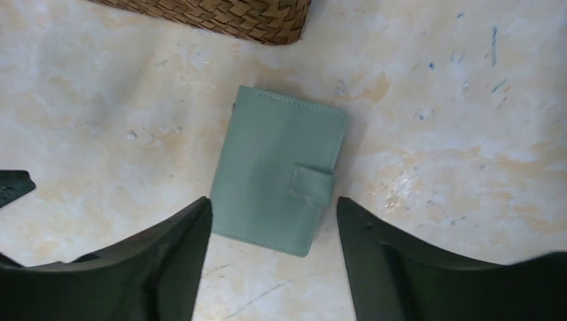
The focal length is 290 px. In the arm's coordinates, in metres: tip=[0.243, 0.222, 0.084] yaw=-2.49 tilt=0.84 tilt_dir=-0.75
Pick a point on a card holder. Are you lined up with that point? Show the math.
Card holder: pixel (268, 160)
Going straight down, the gripper lands at: (290, 190)
Offset right in the picture ≈ -0.015 m
Offset up in the picture ≈ 0.020 m
Picture right, in the arm's axes = (cos(yaw), sin(yaw)) = (cos(-2.49), sin(-2.49)) = (-0.795, -0.606)
Picture up, in the arm's axes = (-sin(yaw), cos(yaw)) = (0.606, -0.795)
Move = offset right * picture right + offset up * picture up = -0.015 * (-0.795, -0.606) + 0.020 * (0.606, -0.795) = (0.024, -0.007) m
New position = tip + move = (0.243, 0.222) + (0.024, -0.007) = (0.267, 0.215) m
Length of the move = sqrt(0.024^2 + (-0.007)^2) = 0.025 m
Lined up (within 0.02 m)? 0.025 >= 0.02, so no
